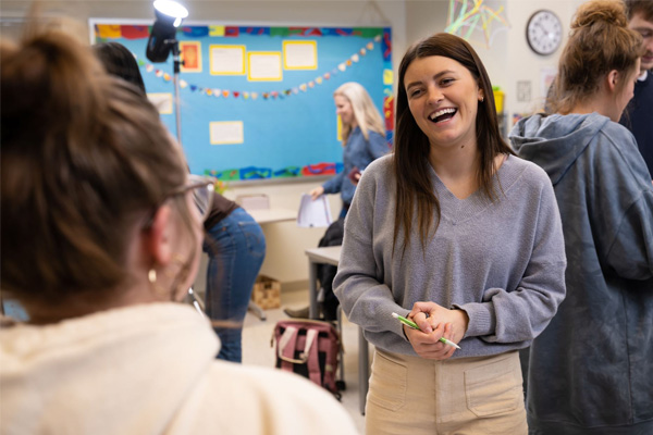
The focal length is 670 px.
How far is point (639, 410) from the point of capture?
1820 mm

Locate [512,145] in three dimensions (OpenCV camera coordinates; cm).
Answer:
(56, -22, 204)

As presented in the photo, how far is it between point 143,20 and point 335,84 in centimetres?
161

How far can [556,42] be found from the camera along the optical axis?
4.94m

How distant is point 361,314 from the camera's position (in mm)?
1479

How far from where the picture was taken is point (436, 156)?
61.1 inches

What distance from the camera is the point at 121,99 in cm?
64

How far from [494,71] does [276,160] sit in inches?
73.0

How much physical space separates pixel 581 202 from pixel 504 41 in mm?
3270

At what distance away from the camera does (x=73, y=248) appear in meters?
0.60

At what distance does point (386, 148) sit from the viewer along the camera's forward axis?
13.8 feet

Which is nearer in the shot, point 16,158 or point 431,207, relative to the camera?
point 16,158

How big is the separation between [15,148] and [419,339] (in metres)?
0.95

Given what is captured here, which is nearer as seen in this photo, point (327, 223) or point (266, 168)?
point (327, 223)

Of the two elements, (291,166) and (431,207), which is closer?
(431,207)

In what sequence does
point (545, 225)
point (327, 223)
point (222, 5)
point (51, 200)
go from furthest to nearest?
point (222, 5) > point (327, 223) > point (545, 225) > point (51, 200)

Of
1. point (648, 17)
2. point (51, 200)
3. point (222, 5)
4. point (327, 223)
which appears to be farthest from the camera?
point (222, 5)

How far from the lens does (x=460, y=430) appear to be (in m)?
1.43

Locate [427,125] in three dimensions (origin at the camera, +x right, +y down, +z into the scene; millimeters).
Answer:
(224, -205, 1502)

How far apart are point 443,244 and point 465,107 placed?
309 mm

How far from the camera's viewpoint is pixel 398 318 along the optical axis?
1396 millimetres

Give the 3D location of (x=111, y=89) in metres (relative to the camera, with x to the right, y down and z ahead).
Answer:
(-0.20, -0.12, 0.64)

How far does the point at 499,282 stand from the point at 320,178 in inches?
171
